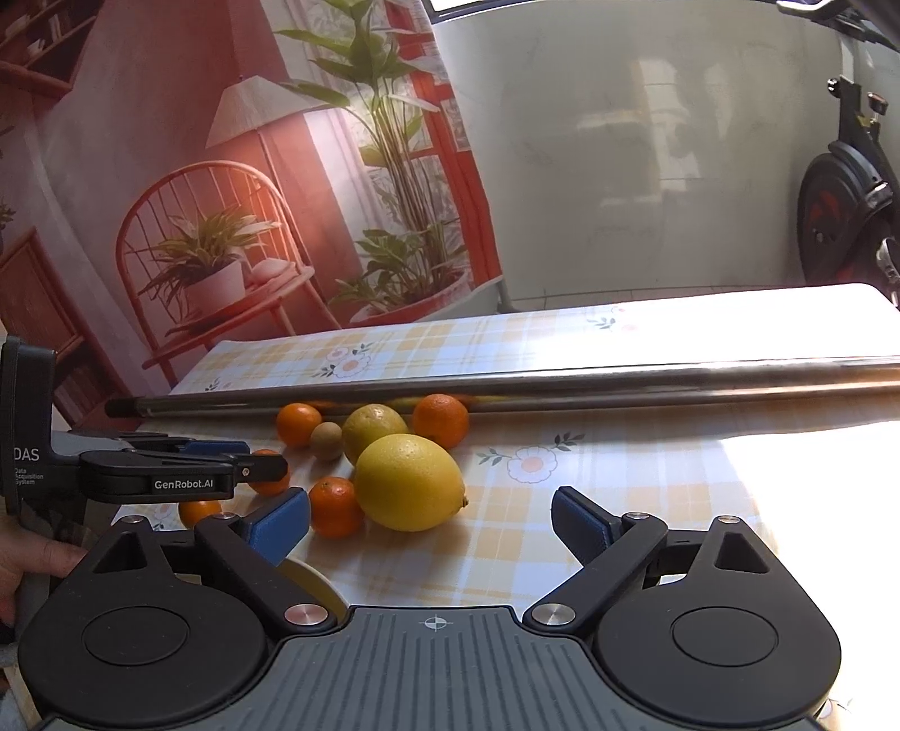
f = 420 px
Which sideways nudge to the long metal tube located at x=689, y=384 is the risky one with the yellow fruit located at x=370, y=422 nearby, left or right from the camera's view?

Left

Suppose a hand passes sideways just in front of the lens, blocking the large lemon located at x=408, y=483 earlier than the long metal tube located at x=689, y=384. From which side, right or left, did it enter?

Left

